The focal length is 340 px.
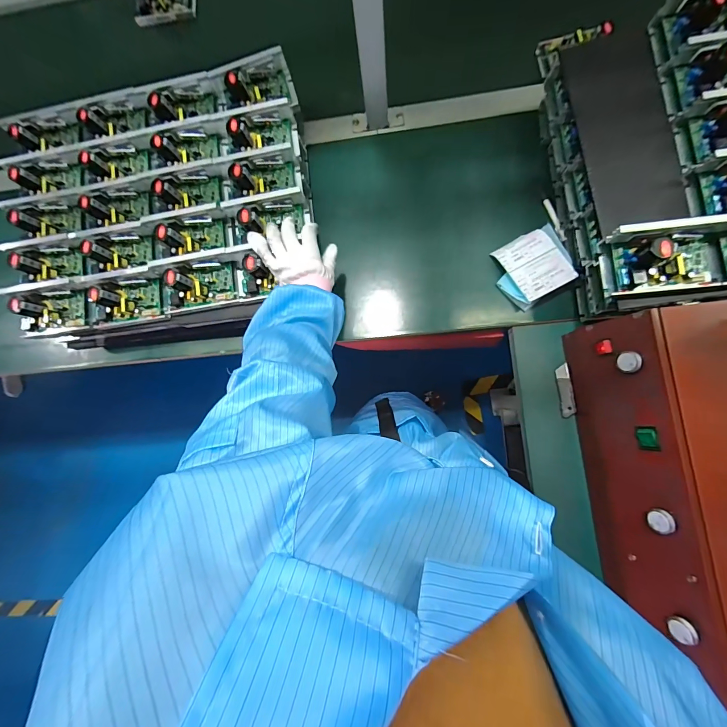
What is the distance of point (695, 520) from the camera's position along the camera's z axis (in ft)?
1.313

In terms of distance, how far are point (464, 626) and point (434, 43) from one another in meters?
0.865

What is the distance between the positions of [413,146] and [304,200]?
0.259 metres

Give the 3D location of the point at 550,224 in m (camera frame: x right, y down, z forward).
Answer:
(0.330, -0.246, 0.607)

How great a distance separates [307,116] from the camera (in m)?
0.936

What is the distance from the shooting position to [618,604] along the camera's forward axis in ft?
0.772

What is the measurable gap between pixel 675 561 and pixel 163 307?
0.809 m

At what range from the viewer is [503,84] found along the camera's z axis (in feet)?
2.247

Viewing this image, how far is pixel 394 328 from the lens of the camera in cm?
65.5

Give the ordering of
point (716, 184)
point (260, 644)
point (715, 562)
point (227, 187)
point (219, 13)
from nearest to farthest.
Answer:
point (260, 644)
point (715, 562)
point (716, 184)
point (227, 187)
point (219, 13)

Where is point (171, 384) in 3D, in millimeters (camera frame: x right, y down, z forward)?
(-898, 99, 1607)

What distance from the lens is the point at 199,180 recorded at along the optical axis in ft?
1.908

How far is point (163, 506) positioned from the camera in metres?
0.185

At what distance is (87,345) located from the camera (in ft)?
2.254

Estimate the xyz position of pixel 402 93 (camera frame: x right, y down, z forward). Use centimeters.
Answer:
(7.8, -53.9, 68.6)

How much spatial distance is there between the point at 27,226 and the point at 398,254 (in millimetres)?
639

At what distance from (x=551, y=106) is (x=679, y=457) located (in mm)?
558

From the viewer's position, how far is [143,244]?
586 mm

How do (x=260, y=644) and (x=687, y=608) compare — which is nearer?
(x=260, y=644)

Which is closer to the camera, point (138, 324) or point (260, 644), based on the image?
point (260, 644)

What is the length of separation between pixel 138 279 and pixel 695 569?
34.22 inches

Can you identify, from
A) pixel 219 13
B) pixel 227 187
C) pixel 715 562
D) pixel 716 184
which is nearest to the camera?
pixel 715 562

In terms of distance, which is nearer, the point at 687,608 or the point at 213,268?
the point at 687,608
